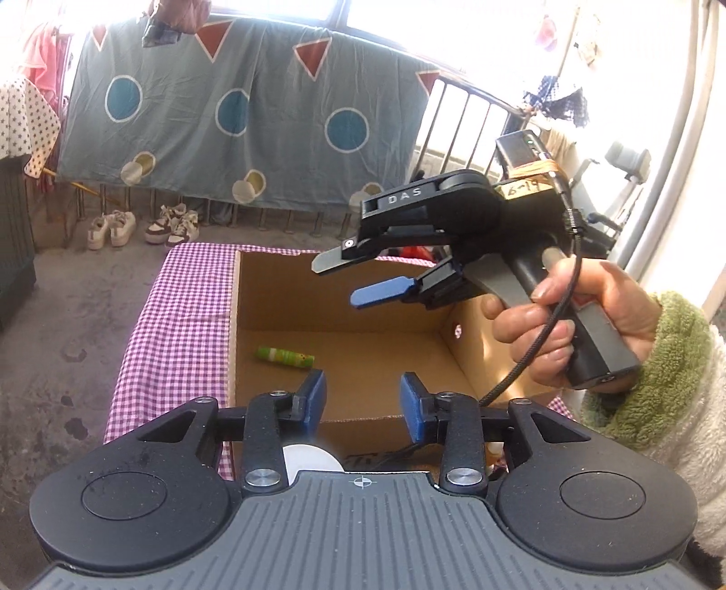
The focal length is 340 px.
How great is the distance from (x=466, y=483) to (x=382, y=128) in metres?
1.580

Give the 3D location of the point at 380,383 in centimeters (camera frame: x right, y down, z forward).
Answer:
(1.9, 9.3, 37.8)

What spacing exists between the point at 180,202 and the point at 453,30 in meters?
1.584

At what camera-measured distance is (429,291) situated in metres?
0.255

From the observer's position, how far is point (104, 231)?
111.4cm

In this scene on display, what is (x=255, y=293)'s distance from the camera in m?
0.363

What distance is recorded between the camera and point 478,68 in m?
1.410

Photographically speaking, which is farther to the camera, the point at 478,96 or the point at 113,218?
the point at 478,96

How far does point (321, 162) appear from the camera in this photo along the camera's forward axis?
144.4 cm

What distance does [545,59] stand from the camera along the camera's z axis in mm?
1278

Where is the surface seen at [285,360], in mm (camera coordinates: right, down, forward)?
(-85, 65, 361)

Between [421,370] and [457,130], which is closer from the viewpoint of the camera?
[421,370]

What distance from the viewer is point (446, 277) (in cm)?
24.2

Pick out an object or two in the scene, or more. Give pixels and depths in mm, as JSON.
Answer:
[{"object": "green tube", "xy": [286, 356], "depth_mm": 362}, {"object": "open cardboard box", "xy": [282, 291], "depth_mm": 370}, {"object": "patterned blanket", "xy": [236, 114], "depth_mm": 1203}, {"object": "purple gingham cloth", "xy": [182, 318], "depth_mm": 372}]

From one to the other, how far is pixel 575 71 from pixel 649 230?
3.264 ft

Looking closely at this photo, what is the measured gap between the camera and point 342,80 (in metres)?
1.237

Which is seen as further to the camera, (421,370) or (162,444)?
(421,370)

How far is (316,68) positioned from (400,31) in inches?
20.72
